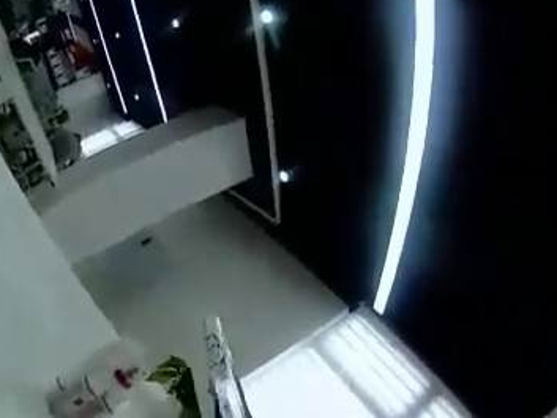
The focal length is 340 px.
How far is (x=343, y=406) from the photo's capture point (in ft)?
7.59

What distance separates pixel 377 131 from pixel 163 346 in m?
2.52

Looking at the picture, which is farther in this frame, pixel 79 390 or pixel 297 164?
pixel 297 164

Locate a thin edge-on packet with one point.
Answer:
(218, 376)

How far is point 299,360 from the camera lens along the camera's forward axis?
8.607 feet

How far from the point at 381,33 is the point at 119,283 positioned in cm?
329.1

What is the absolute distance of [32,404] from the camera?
0.941ft

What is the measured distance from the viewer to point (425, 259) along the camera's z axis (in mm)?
2483

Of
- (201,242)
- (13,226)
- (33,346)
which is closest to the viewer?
(33,346)

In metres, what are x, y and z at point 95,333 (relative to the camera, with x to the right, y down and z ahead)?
(-0.581, 0.377, 0.889)

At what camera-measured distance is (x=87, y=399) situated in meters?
0.36

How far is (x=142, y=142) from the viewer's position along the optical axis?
2.97 m

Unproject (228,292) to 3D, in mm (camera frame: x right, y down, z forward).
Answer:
(-483, 800, 3106)

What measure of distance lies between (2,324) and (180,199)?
9.449ft

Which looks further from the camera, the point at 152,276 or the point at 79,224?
the point at 152,276

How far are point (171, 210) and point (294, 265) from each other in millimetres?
1362

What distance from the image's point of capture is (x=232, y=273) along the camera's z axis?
3.29 metres

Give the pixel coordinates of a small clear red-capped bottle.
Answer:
[90, 396]

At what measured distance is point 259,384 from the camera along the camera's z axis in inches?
96.21
